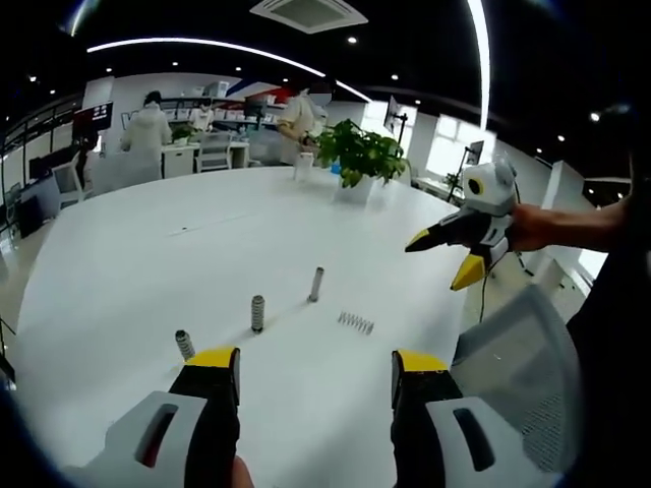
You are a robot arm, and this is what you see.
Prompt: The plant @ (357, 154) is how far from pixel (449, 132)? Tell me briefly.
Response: About 5416 mm, straight-line.

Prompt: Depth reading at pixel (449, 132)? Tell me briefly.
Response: I'd estimate 4152 mm.

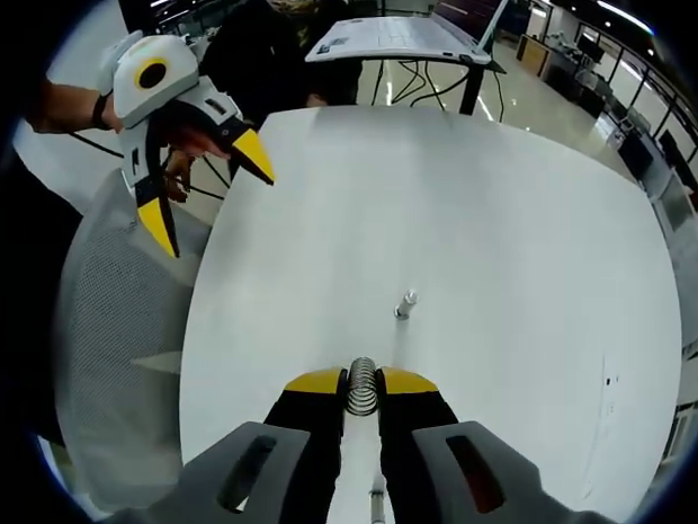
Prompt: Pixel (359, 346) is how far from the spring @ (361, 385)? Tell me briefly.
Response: About 117 mm, straight-line.

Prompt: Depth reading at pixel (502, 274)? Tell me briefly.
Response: I'd estimate 233 mm.

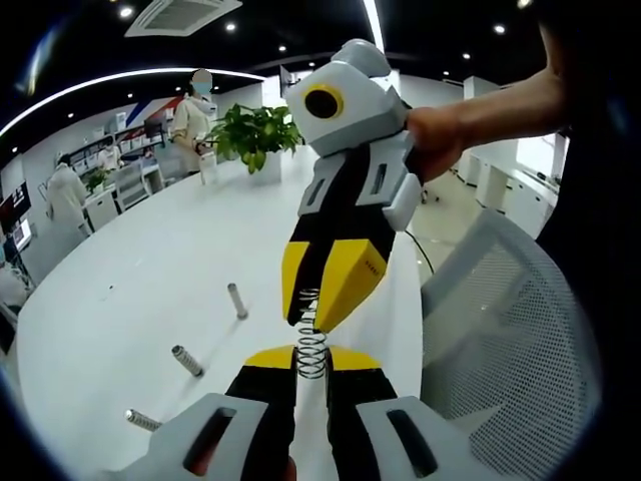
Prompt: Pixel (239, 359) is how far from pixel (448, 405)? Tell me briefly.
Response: About 293 mm, straight-line.

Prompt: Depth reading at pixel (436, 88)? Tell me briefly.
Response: I'd estimate 3352 mm.

